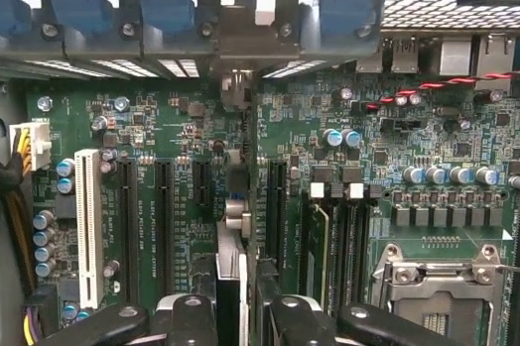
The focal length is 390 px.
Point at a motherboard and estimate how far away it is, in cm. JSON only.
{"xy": [381, 201], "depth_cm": 21.8}
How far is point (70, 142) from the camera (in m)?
0.213
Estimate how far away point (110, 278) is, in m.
0.222
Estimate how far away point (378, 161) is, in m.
0.215
